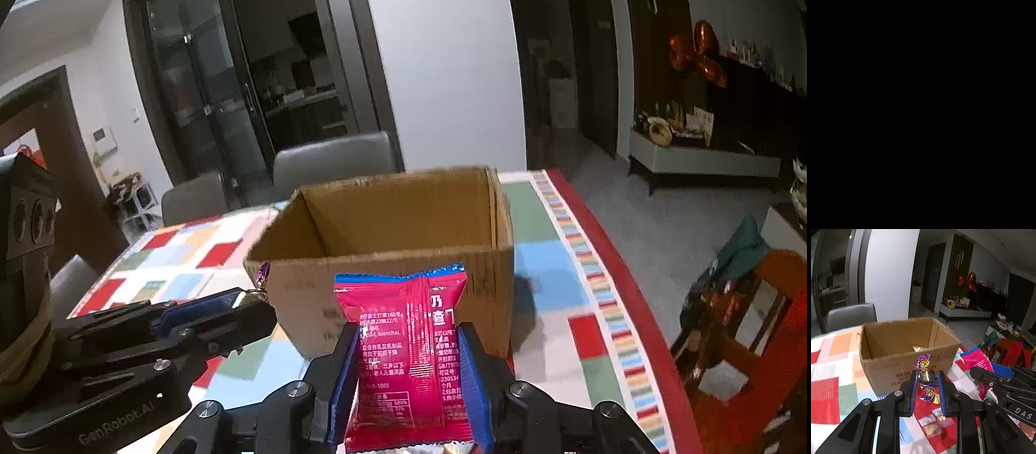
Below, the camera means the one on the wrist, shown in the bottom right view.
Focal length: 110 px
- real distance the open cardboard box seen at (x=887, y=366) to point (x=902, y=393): 0.129 meters
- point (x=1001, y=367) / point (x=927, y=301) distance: 3.284 meters
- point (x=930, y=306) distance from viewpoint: 3.047 meters
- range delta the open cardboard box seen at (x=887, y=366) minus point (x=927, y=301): -2.964 meters
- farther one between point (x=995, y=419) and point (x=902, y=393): Point (x=902, y=393)
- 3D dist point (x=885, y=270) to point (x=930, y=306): 2.164 meters
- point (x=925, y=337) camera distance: 0.385 meters
